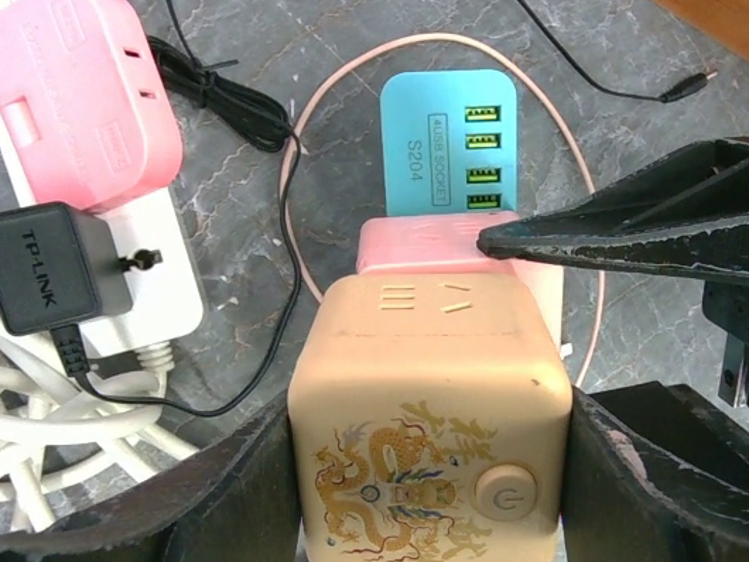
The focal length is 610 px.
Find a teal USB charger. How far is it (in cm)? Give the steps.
Pixel: (448, 110)
Edge pixels: (383, 144), (516, 139)
Apparent size = sqrt((516 - 383)**2 + (144 - 139)**2) = 133 px
Real size ~ 4.8 cm
Distance from the camera = focal length * real size / apparent size = 610 * 4.8 / 133 = 22.0 cm
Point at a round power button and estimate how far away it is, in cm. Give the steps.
Pixel: (506, 486)
Edge pixels: (476, 492), (534, 492)
Apparent size = 534 - 476 = 58 px
Real size ~ 1.2 cm
Distance from the camera = focal length * real size / apparent size = 610 * 1.2 / 58 = 12.6 cm
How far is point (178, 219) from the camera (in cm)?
23.0
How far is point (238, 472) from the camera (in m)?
0.092
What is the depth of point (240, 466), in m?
0.094
